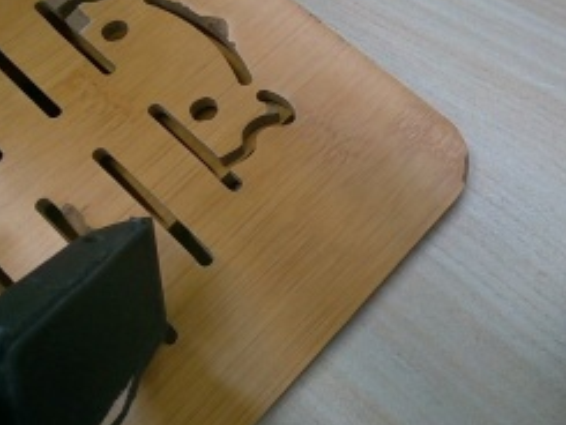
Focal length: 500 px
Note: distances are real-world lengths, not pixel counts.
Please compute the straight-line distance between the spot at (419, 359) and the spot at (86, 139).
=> The distance is about 0.085 m.
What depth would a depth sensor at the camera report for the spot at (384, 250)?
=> About 0.102 m.
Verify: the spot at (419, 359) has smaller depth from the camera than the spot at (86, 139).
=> yes
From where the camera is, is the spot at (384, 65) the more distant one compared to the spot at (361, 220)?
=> yes
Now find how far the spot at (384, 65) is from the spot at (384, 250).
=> Around 0.054 m.
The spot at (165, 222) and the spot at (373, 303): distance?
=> Approximately 0.046 m.
